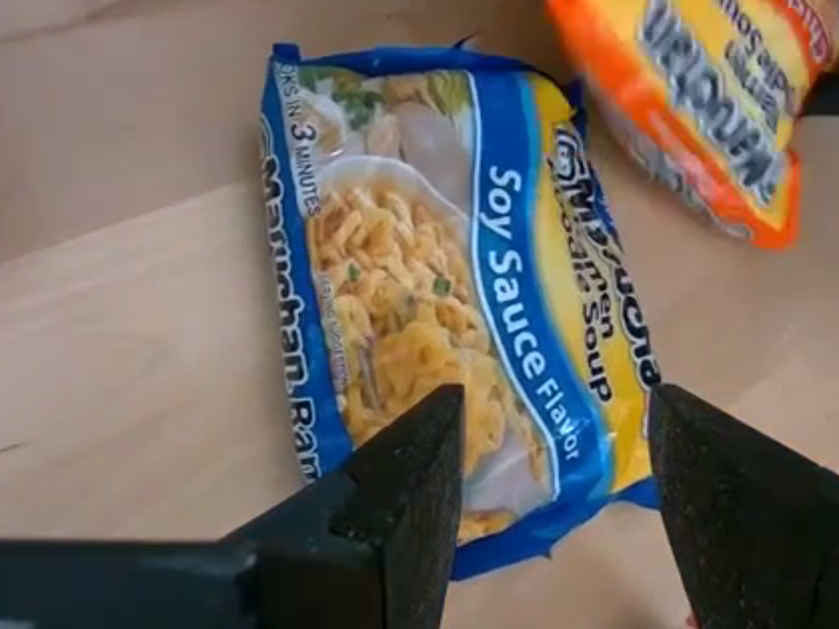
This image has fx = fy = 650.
Question: Quick one: lateral offset from the jaws to the blue soy-sauce packet at pixel <447, 309>? Reply in plain English.
Answer: The lateral offset of the blue soy-sauce packet at pixel <447, 309> from the gripper fingertips is 0.8 inches left.

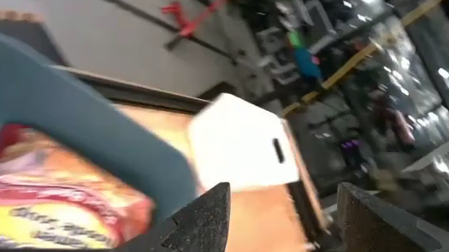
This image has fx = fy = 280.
Question: Quick one: lateral offset from the jaws to the white bin at pixel <242, 150>? Reply in plain English.
Answer: The lateral offset of the white bin at pixel <242, 150> from the gripper fingertips is 1.3 inches left.

